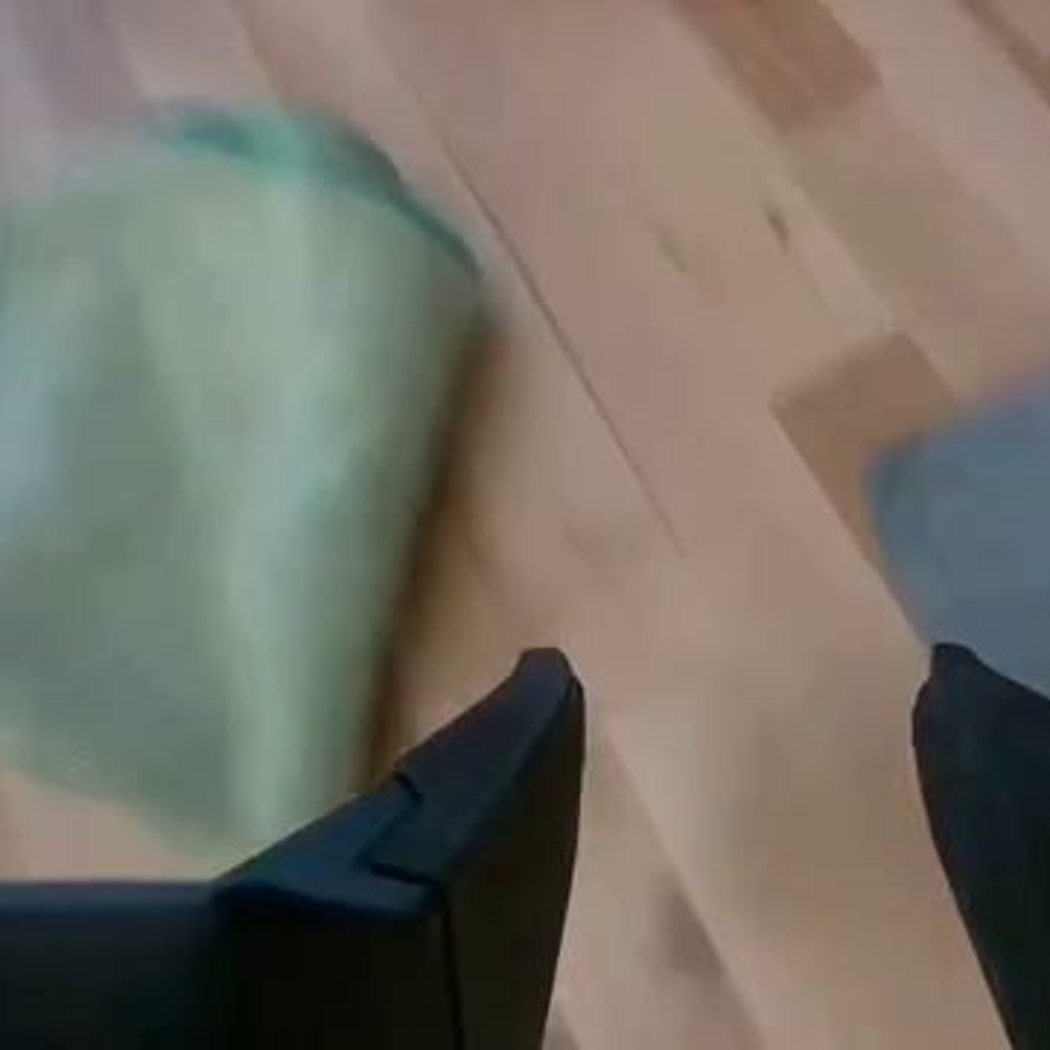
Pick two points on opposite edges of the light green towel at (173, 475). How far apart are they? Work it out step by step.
True span ≈ 19.4 cm
Edges: (87, 792), (275, 106)
Span in pixels = √((275 − 87)² + (792 − 106)²) = 711 px
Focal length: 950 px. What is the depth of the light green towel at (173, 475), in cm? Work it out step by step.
Depth = focal length × true span ÷ span in pixels = 950 × 19.4 ÷ 711 = 25.9 cm
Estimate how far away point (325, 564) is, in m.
0.25
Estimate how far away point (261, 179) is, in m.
0.27
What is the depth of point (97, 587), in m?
0.25
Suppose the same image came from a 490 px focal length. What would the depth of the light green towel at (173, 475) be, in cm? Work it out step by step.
Depth = focal length × true span ÷ span in pixels = 490 × 19.4 ÷ 711 = 13.4 cm
